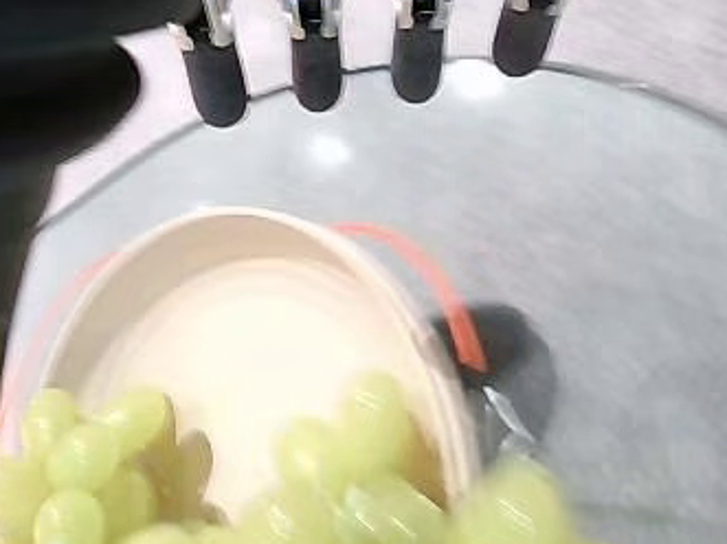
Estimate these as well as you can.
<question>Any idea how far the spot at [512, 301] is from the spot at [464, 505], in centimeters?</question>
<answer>47.5 centimetres</answer>
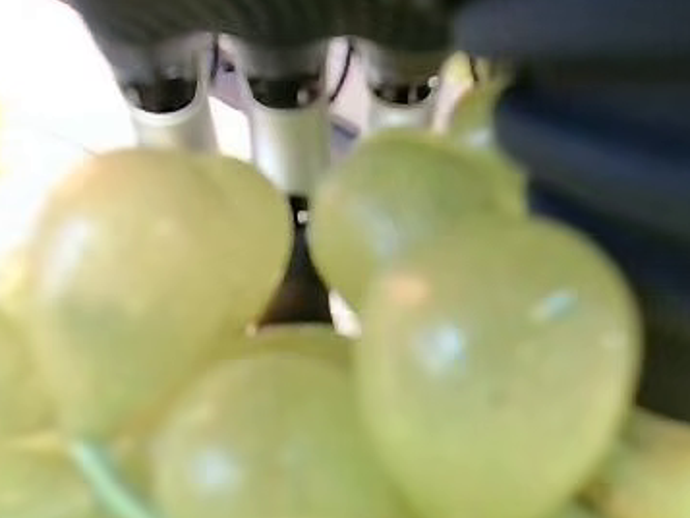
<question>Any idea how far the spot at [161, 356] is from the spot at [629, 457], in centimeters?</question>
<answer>5.4 centimetres</answer>
